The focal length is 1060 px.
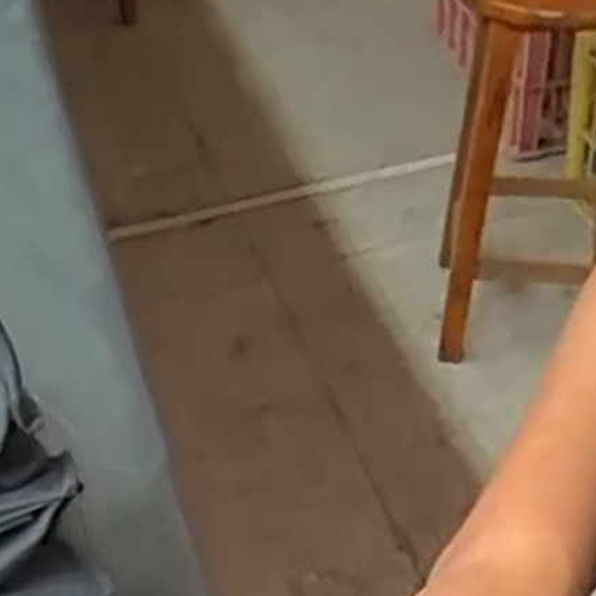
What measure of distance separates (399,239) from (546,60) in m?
0.422

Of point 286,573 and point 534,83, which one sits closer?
point 286,573

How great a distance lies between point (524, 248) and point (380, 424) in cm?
44.6

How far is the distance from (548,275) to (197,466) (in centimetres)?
60.5

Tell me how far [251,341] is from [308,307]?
134mm

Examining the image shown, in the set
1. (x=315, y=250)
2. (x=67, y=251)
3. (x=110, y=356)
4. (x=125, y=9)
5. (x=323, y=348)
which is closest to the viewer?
(x=110, y=356)

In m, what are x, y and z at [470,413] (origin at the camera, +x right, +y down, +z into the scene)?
(0.255, 0.173, 1.628)

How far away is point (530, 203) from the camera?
1819 millimetres

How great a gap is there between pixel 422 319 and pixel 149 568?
1371mm

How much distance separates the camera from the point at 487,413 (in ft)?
5.285

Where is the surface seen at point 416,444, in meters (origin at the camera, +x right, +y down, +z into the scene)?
(0.171, 0.214, 1.587)

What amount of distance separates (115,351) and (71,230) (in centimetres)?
11.7

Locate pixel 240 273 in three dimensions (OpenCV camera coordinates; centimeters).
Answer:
(-10.1, -4.2, 184.6)

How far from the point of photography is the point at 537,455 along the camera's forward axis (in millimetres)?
319

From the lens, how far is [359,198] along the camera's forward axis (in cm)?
202.3

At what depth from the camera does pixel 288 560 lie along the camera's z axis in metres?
1.410

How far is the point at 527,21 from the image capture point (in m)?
1.310

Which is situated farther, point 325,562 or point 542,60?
point 542,60

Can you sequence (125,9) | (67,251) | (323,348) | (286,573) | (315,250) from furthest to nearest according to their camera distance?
(125,9), (315,250), (323,348), (286,573), (67,251)

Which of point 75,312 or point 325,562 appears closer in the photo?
point 75,312

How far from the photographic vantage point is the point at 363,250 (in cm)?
193.1

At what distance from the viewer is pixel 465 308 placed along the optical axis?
1.693m

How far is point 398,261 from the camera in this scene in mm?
1909
